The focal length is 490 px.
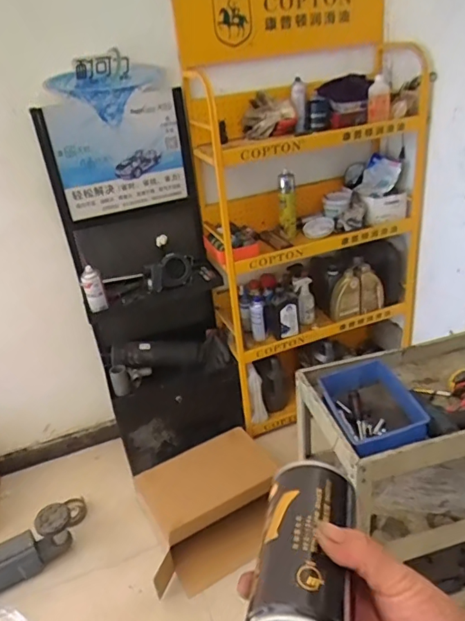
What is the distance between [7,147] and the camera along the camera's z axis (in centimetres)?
153.8

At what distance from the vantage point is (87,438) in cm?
218.9

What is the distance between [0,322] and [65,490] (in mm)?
807

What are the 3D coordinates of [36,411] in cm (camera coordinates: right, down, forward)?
(-82.7, 42.4, 206.6)

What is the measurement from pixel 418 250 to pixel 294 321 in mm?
600

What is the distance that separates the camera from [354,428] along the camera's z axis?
3.738 feet

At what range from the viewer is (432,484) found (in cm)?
138.4

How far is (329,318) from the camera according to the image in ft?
7.023

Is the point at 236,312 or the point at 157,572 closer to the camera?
the point at 157,572

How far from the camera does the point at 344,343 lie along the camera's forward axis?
8.335ft

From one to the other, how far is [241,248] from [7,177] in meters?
0.798

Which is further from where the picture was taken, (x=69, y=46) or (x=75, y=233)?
(x=75, y=233)

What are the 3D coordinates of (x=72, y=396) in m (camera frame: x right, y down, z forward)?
(-0.679, 0.365, 2.078)

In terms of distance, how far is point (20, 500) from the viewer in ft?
6.704

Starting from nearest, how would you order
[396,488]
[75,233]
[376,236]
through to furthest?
[396,488]
[75,233]
[376,236]

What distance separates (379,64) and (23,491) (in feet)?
7.345

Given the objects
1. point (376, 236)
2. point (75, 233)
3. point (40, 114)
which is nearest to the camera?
point (40, 114)

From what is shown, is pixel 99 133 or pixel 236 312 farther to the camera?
pixel 236 312

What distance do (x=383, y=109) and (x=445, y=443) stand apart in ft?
3.843

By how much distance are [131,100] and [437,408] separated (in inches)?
52.29

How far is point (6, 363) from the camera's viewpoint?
1.937 meters

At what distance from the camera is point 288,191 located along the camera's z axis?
6.147 ft

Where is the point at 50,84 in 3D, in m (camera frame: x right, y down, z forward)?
(-0.564, -0.699, 1.521)
